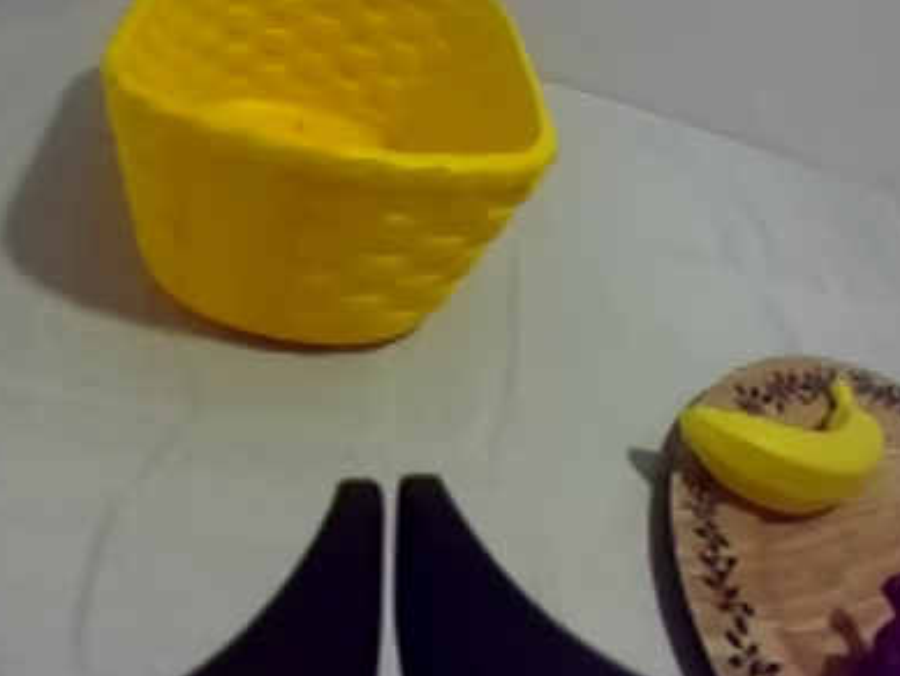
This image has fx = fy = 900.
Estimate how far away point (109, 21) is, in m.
0.630
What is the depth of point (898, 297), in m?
0.632
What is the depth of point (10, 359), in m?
0.364
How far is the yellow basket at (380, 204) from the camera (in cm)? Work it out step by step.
True size ≈ 18.0 cm
Edges: (105, 70), (512, 210)
Apparent size = √((512 - 105)² + (210 - 70)²) = 430 px
Distance = focal length × true size / apparent size = 900 × 18.0 / 430 = 37.7 cm
